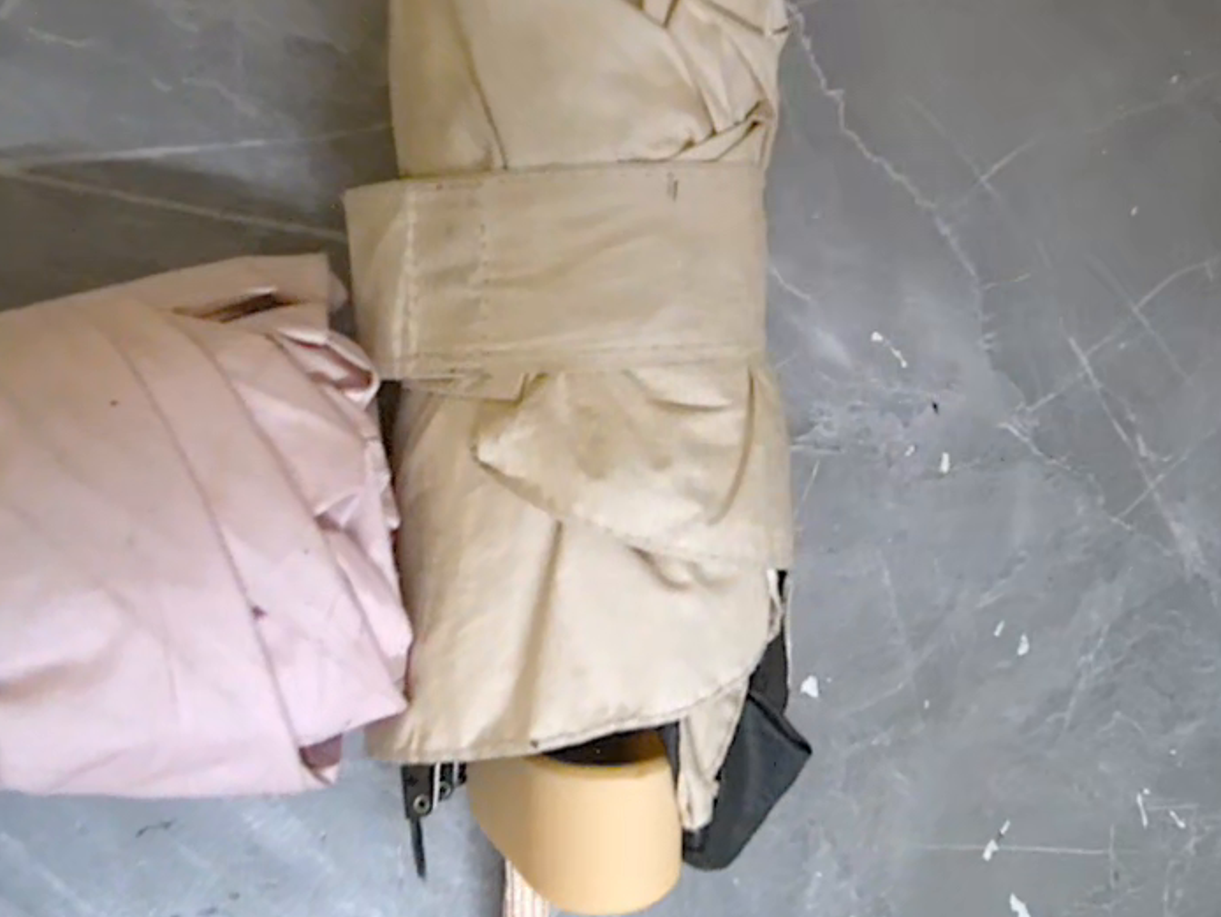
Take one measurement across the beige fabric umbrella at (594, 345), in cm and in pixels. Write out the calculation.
Actual size ≈ 6.4 cm
Edge pixels: (370, 348), (764, 344)
Size in the image = sqrt((764 - 370)^2 + (348 - 344)^2) = 394 px
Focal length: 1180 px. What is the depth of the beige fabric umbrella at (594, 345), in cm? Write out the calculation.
Depth = focal length * actual size / size in the image = 1180 * 6.4 / 394 = 19.2 cm
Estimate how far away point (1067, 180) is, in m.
0.290
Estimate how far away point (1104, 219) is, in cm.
29.6
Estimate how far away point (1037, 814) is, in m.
0.304
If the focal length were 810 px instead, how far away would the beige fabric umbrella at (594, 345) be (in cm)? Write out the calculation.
Depth = focal length * actual size / size in the image = 810 * 6.4 / 394 = 13.2 cm
